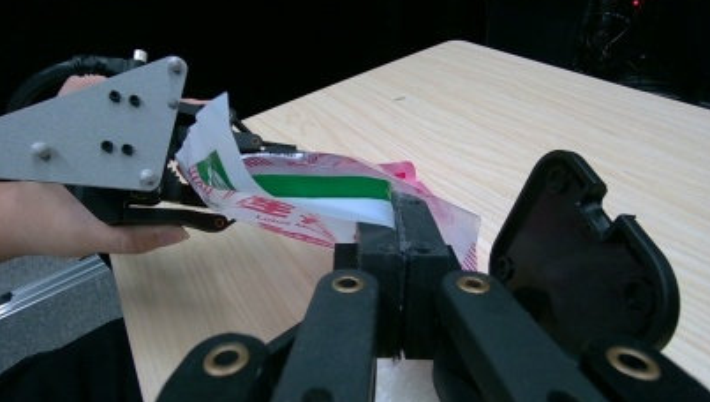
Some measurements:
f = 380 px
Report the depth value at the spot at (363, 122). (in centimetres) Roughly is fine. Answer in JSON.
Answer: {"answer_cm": 48}
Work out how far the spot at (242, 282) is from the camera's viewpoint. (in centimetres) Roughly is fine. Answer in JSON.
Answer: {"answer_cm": 31}
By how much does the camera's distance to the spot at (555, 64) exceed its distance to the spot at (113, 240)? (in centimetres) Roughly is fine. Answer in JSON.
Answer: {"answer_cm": 123}
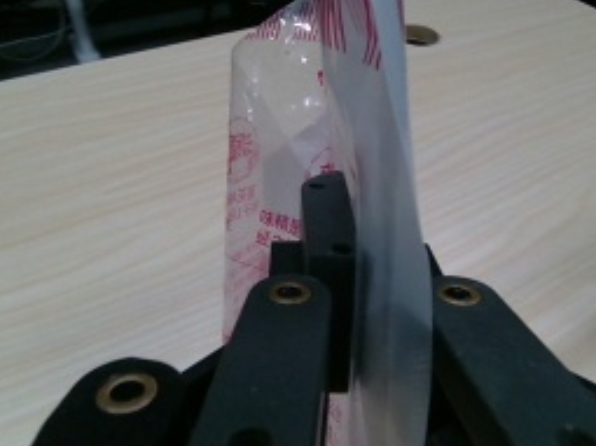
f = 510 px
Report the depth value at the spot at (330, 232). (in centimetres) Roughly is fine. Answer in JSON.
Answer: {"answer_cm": 9}
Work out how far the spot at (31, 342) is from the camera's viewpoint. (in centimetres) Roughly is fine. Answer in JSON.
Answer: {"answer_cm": 27}
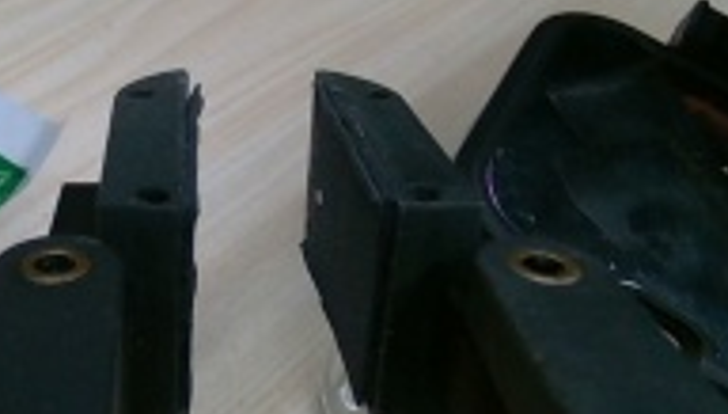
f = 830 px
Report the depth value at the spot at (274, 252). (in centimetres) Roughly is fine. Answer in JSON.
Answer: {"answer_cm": 22}
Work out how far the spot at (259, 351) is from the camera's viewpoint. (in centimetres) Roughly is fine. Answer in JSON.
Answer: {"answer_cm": 21}
